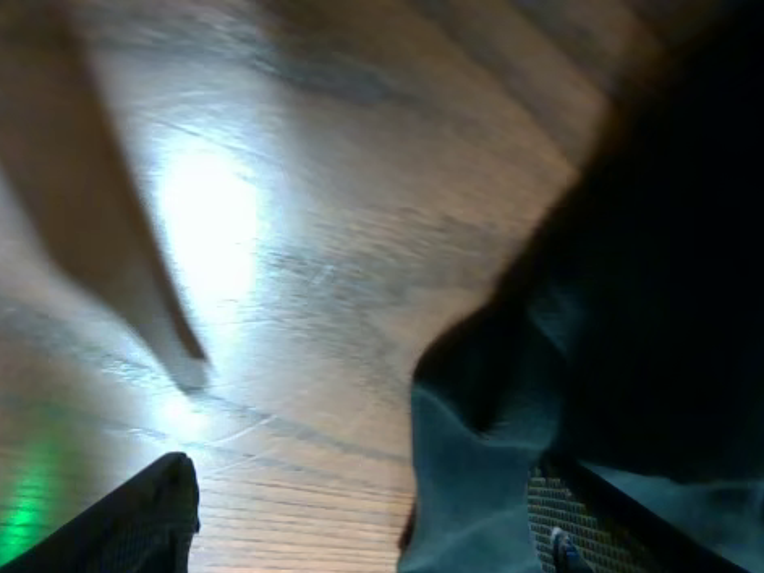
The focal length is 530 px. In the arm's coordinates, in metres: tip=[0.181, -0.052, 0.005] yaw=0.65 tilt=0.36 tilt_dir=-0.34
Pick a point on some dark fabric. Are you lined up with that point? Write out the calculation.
Dark fabric: at (598, 347)
Spot straight below the gripper: (339, 389)
Offset right in the image ~ 0.047 m
Offset up in the image ~ 0.016 m
Image right, in the arm's axes = (cos(yaw), sin(yaw)) = (cos(0.65), sin(0.65)) = (0.796, 0.605)
Image up, in the arm's axes = (-sin(yaw), cos(yaw)) = (-0.605, 0.796)
Move = offset right * image right + offset up * image up = 0.047 * (0.796, 0.605) + 0.016 * (-0.605, 0.796) = (0.028, 0.041) m
Goal = tip + move = (0.181, -0.052) + (0.028, 0.041) = (0.209, -0.011) m
Distance to move = sqrt(0.028**2 + 0.041**2) = 0.050 m
Lined up (within 0.02 m)? 0.050 >= 0.02, so no
